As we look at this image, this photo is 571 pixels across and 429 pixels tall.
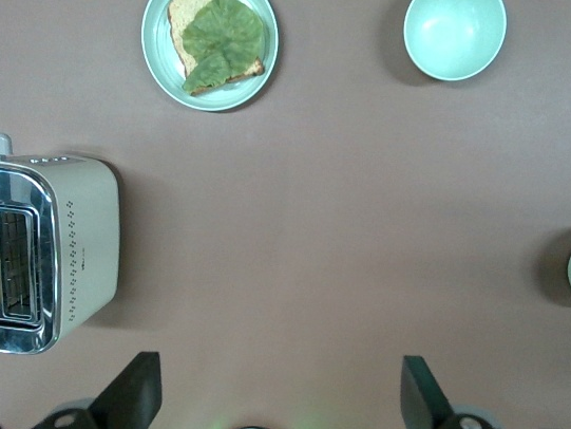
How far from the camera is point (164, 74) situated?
619mm

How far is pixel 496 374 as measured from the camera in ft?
2.23

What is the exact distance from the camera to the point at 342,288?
0.68 metres

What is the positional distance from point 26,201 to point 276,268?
0.36 meters

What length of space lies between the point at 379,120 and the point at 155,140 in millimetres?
350

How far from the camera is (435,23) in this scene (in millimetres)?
576

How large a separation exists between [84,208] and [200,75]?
24.4 centimetres

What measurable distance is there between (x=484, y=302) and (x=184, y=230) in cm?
51.2

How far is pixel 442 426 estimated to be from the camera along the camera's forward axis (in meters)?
0.10

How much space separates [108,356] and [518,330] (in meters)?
0.72

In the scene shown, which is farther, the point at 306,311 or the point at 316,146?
the point at 306,311

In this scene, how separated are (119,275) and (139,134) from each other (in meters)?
0.24

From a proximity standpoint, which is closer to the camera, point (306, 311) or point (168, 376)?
point (306, 311)

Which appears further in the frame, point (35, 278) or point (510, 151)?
point (510, 151)

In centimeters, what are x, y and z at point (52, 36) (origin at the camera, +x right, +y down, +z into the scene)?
(-35.2, -26.9, 64.0)

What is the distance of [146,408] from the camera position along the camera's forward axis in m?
0.14

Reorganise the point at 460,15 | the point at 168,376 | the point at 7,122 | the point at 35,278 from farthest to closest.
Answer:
the point at 168,376 → the point at 7,122 → the point at 460,15 → the point at 35,278

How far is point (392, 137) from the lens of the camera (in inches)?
24.48

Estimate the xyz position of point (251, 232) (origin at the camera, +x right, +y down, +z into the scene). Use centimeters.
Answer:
(-5.4, 3.0, 67.2)

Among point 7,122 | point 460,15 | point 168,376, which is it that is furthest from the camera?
point 168,376

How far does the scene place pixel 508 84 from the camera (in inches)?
23.26

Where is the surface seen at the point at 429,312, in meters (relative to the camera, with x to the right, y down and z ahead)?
(0.241, 0.164, 0.669)

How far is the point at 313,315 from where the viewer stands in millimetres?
690
